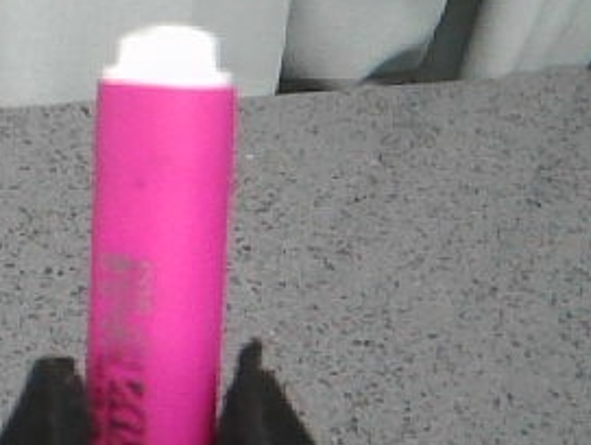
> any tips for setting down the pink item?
lay it flat and steady it so it doesn't roll
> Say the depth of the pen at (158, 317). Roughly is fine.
I'd estimate 10 centimeters.
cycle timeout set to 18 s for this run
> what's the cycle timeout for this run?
The cycle timeout is 18 s.
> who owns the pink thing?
Can't tell who owns it from a photo.
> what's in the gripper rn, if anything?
a bright pink marker-like cylinder with a white end
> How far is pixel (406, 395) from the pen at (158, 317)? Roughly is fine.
Somewhere around 25 centimeters.
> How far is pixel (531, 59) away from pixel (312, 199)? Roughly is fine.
Approximately 16 centimeters.
